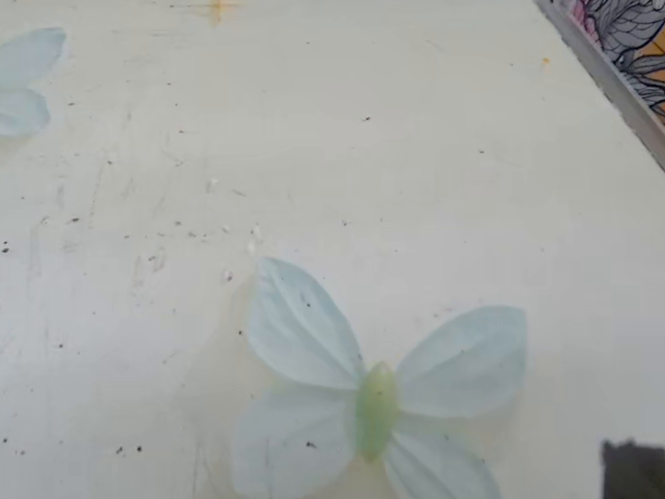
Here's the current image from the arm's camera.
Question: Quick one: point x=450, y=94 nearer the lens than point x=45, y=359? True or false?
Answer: false

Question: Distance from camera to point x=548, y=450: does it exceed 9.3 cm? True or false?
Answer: true

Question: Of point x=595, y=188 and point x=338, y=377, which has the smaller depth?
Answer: I'd say point x=338, y=377.

